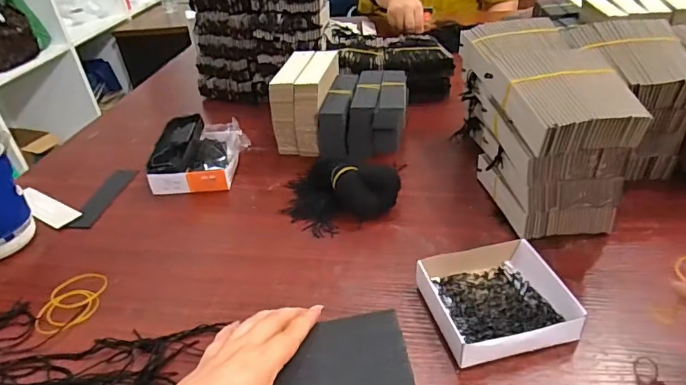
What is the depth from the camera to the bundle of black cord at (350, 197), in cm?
53.6
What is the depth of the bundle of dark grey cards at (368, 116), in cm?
67.2
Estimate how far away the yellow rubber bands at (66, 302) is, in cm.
44.7
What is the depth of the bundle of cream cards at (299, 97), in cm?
67.4
